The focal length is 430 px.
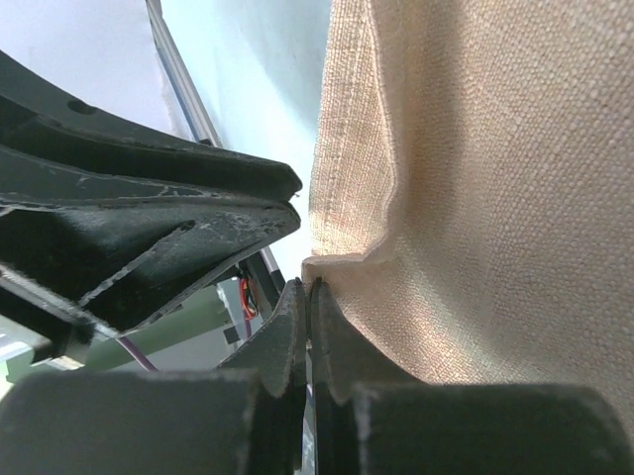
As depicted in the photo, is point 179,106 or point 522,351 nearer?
point 522,351

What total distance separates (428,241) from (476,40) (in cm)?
5.3

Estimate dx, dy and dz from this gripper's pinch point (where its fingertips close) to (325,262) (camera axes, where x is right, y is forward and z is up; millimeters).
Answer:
(5, -8, 9)

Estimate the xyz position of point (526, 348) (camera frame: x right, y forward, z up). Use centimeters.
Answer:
(4.7, 9.6, -2.5)

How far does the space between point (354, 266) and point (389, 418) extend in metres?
0.110

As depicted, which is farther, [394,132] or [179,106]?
[179,106]

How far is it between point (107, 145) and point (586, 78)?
5.28 inches

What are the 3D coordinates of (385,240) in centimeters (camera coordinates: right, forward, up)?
(2.1, 12.9, -0.1)

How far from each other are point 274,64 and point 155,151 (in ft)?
0.244

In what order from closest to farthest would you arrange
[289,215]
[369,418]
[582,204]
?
[369,418], [582,204], [289,215]

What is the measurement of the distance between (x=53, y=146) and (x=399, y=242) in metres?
0.114

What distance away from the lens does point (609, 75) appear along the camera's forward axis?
2.39 inches

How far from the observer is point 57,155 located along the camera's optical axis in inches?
5.38

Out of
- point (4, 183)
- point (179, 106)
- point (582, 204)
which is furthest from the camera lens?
point (179, 106)

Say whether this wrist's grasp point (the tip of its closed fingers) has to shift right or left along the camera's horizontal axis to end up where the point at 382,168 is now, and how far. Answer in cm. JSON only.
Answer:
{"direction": "right", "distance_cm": 2.1}

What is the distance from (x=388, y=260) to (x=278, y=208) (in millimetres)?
40

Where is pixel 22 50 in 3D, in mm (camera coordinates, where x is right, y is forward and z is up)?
(-330, 471, 209)

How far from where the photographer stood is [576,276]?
77mm

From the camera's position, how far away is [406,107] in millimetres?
103

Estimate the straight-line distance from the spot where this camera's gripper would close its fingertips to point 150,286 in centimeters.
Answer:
6.3

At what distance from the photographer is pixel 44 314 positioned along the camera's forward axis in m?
0.148

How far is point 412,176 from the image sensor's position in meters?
0.112

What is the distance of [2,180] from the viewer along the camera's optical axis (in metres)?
0.115

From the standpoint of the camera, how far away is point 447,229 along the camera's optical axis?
0.107 meters

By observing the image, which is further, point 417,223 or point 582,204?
point 417,223

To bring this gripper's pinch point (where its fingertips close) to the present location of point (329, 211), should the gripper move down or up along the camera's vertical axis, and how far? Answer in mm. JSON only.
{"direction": "up", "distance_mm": 26}

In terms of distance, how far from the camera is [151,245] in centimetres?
14.5
